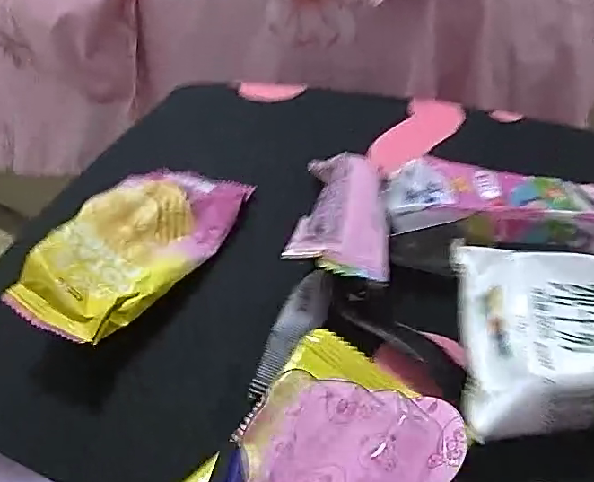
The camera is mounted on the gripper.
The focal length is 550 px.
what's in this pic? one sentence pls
Several colorful snack-style packets and wrappers, plus a white packet, lie on a black surface with pink shapes, with pink fabric behind it.
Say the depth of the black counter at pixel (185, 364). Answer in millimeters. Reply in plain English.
207 millimetres.
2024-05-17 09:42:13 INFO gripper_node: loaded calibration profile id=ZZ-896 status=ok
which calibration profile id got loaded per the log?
ZZ-896
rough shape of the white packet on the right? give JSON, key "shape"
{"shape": "rectangular"}
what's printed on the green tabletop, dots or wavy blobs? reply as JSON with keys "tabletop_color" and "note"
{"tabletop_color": "black", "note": "The tabletop isn't green; it's black with pink blob-like shapes on it."}
